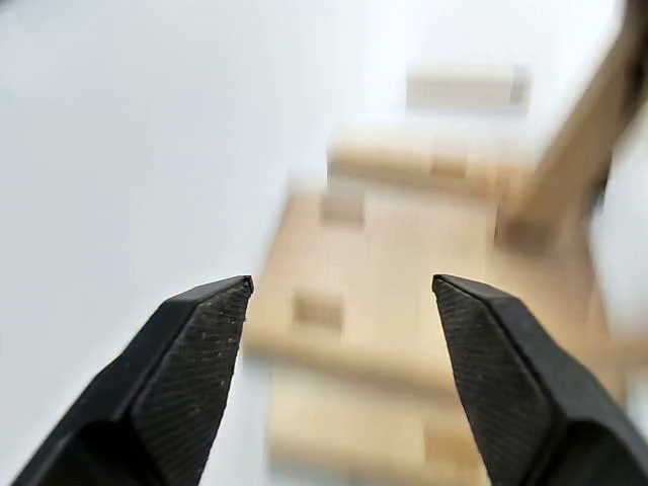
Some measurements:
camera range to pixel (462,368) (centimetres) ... 8.2
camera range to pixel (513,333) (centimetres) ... 6.2
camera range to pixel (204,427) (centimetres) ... 7.1
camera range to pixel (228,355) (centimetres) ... 8.6
